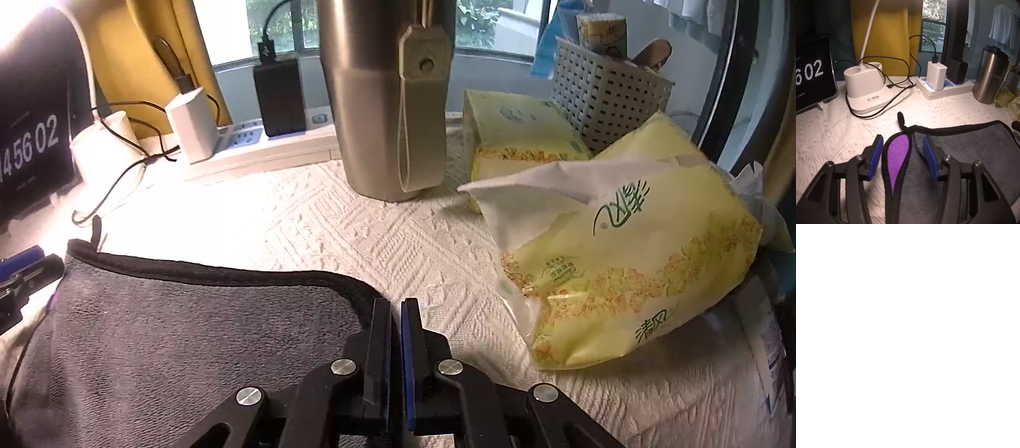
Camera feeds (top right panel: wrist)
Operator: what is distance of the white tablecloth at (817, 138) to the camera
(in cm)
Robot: Around 14.4cm.
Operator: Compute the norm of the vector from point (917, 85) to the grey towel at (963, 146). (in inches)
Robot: About 7.8in apart.
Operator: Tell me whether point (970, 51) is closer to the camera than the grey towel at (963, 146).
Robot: no
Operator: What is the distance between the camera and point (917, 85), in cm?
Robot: Looks like 28.5cm.
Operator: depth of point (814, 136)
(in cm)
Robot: Looks like 14.6cm.
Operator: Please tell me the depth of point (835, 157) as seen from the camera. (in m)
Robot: Around 0.129m.
